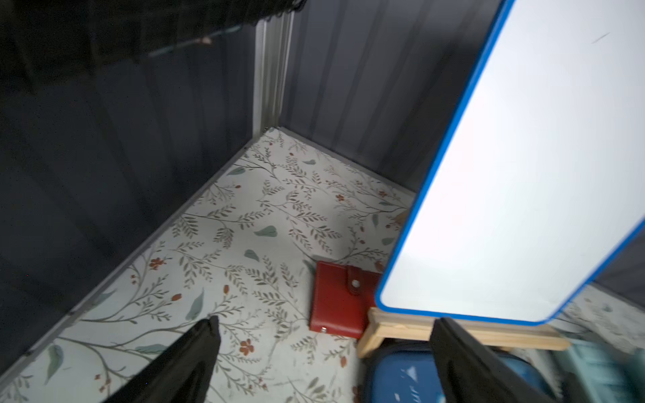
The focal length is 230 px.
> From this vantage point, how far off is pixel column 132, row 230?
Close to 254 millimeters.
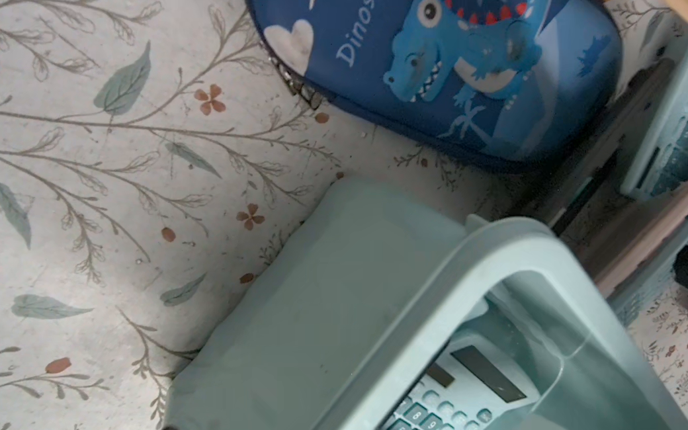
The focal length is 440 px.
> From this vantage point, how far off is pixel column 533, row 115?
Close to 258 millimeters.
